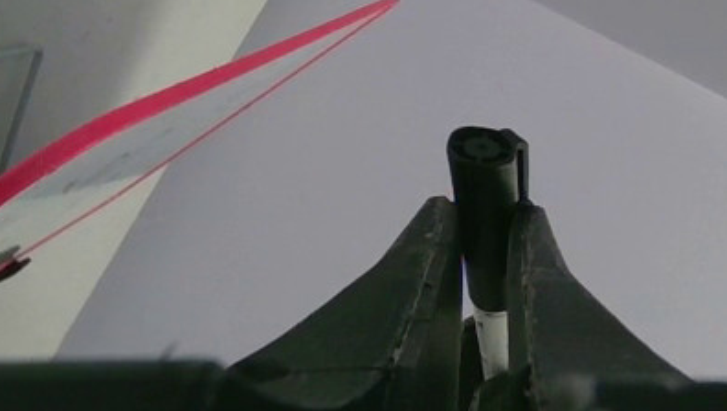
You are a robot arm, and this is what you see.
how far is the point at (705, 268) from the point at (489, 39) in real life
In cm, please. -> About 40.5 cm
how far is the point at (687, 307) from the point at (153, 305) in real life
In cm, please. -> About 62.1 cm
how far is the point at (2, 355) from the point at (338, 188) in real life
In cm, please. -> About 37.2 cm
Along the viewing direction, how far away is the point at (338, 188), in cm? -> About 95.4 cm
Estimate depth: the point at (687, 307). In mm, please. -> About 951 mm
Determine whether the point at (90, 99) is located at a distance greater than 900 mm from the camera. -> No
